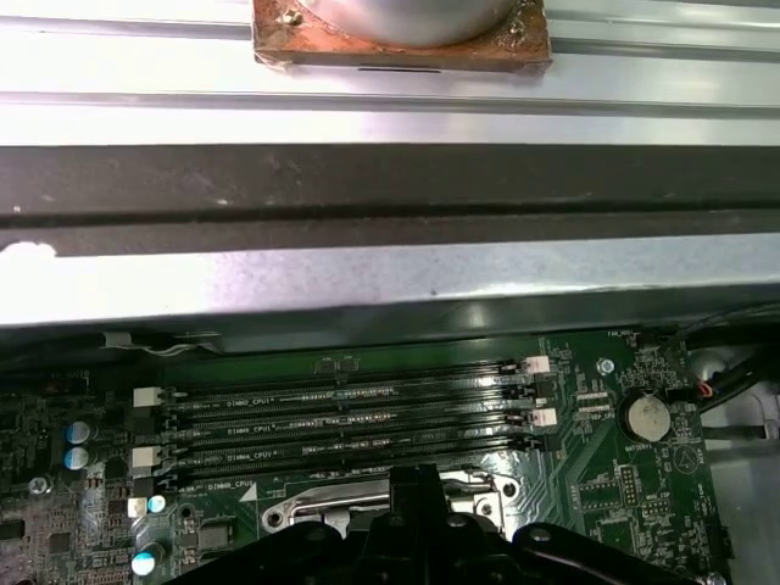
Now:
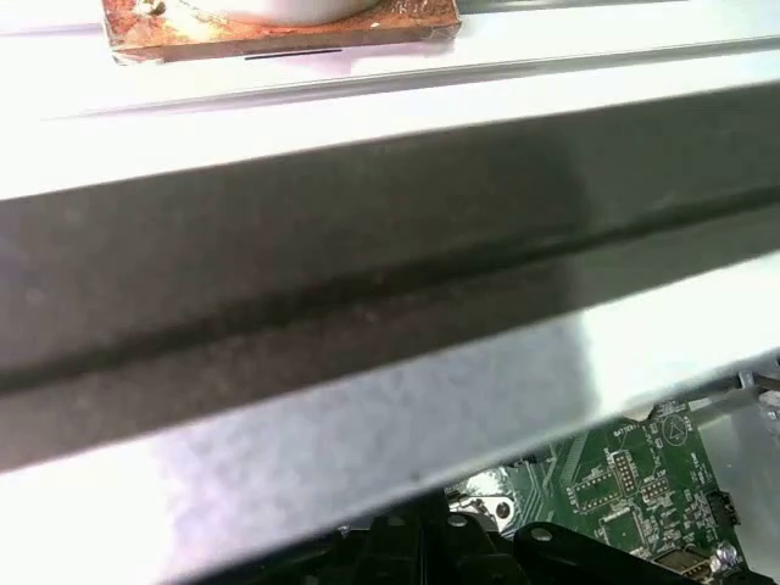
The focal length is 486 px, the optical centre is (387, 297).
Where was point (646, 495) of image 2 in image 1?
[646, 511]
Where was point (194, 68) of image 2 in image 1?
[315, 72]
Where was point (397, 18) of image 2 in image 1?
[495, 50]
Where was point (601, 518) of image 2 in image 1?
[598, 520]
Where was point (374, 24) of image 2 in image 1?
[474, 53]
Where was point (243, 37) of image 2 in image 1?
[360, 51]
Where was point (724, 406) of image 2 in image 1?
[744, 452]
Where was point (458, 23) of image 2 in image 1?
[549, 61]
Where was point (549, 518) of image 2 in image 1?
[549, 510]
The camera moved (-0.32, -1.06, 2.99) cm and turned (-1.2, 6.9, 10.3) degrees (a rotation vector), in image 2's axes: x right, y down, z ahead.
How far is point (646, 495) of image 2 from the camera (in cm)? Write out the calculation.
In image 1: (646, 511)
Lens distortion: small
Without the rotation = (646, 511) rotated by (1.2, -6.9, -10.3) degrees = (604, 446)
Shift in y = 446 - 495 = -49 px
Pixels from centre = 446 - 297 = 149 px
Depth = (focal length * move down - pixels from centre * move ahead) / shift = (486 * (-1.06) - 149 * 2.99) / (-49) = (-515.16 - 445.51) / (-49) = -960.67 / (-49) = 19.6 cm
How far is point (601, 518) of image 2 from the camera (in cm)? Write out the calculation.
In image 1: (598, 520)
Lens distortion: small
Without the rotation = (598, 520) rotated by (1.2, -6.9, -10.3) degrees = (563, 464)
Shift in y = 464 - 518 = -54 px
Pixels from centre = 464 - 297 = 167 px
Depth = (focal length * move down - pixels from centre * move ahead) / shift = (486 * (-1.06) - 167 * 2.99) / (-54) = (-515.16 - 499.33) / (-54) = -1014.49 / (-54) = 18.8 cm
